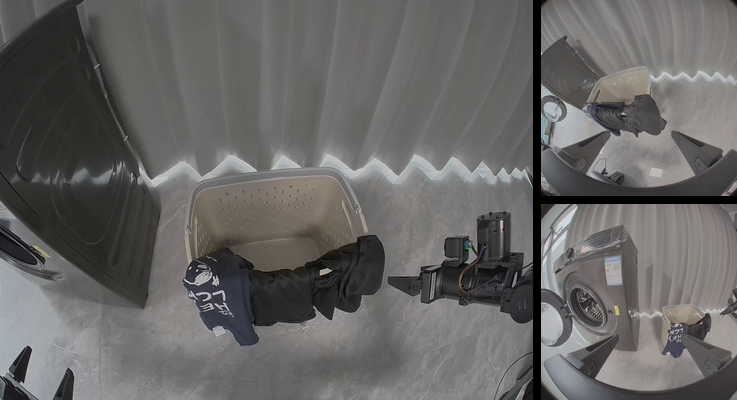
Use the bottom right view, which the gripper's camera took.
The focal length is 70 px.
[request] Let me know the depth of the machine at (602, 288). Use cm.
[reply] Somewhere near 27.5 centimetres.
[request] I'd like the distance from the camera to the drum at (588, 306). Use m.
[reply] Depth: 0.612 metres.
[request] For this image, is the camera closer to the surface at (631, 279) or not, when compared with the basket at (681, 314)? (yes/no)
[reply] yes
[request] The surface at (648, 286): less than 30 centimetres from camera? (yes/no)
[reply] no
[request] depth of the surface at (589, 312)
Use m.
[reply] I'd say 0.573 metres.
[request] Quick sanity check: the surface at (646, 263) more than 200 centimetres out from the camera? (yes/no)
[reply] no
